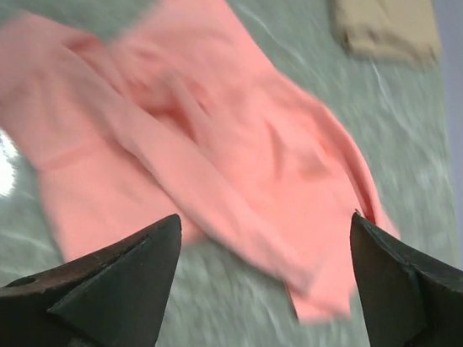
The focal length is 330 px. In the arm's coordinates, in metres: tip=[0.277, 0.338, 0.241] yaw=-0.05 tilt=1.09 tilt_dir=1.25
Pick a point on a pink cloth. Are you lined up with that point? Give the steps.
Pink cloth: pixel (174, 118)
Going straight down, the gripper lands at: (174, 228)
Offset right in the image ≈ -0.009 m
Offset up in the image ≈ 0.116 m
Image right, in the arm's axes = (cos(yaw), sin(yaw)) = (cos(-0.05), sin(-0.05)) = (0.999, -0.050)
Image up, in the arm's axes = (-sin(yaw), cos(yaw)) = (0.050, 0.999)
Move = offset right * image right + offset up * image up = -0.009 * (0.999, -0.050) + 0.116 * (0.050, 0.999) = (-0.003, 0.116) m
New position = tip + move = (0.277, 0.338) + (-0.003, 0.116) = (0.274, 0.454) m
Length of the move = sqrt((-0.003)^2 + 0.116^2) = 0.116 m
Lined up (within 0.02 m)? 0.116 >= 0.02, so no
